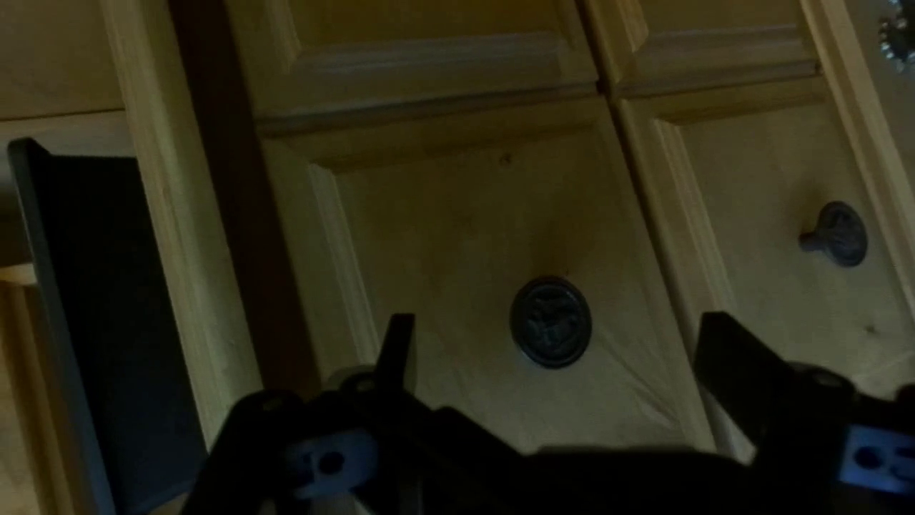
Query: With the gripper opened to 1.9 cm, will the round dark knob fit between the fingers?
Result: no
Query: What is the depth value of the panelled light-wood drawer?
Result: approximately 18 cm
Query: Estimate the true distance between the panelled light-wood drawer at (x=442, y=249) and the round dark knob at (x=551, y=322).
Result: approximately 4 cm
